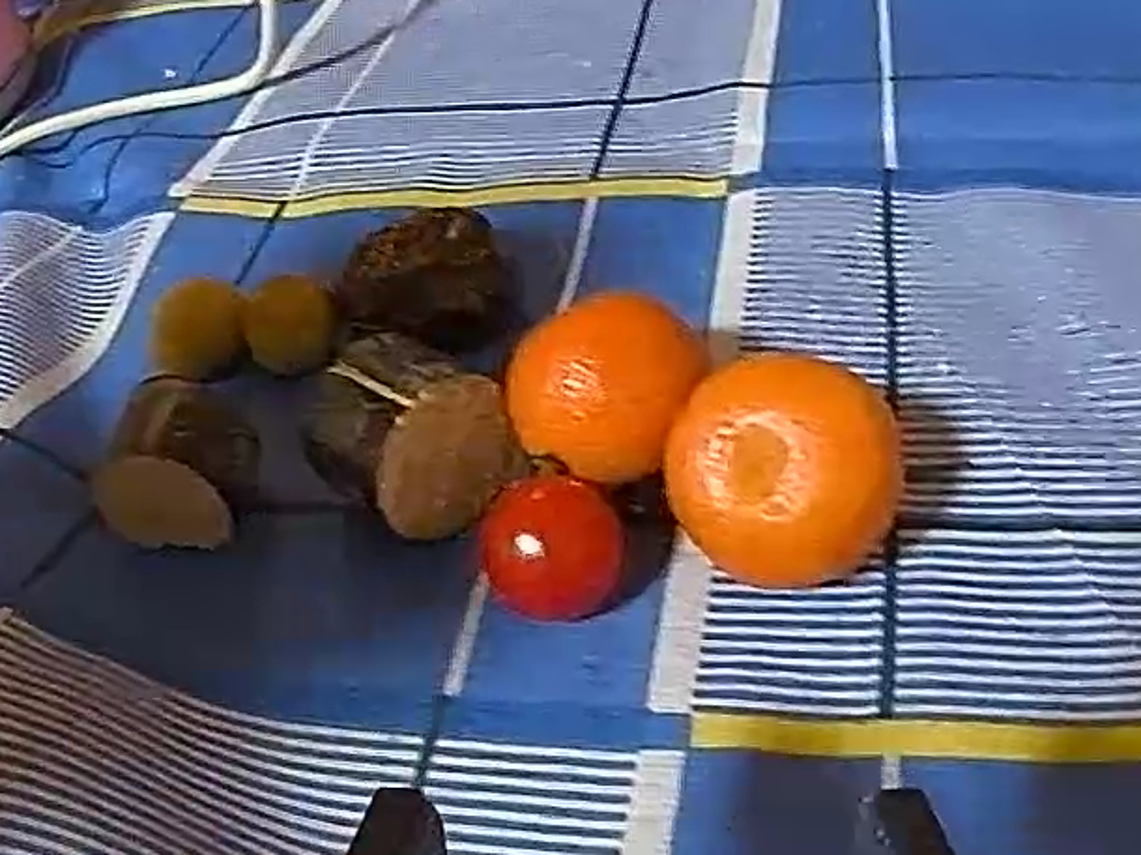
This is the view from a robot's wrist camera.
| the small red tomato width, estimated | 0.026 m |
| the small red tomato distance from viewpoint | 0.202 m |
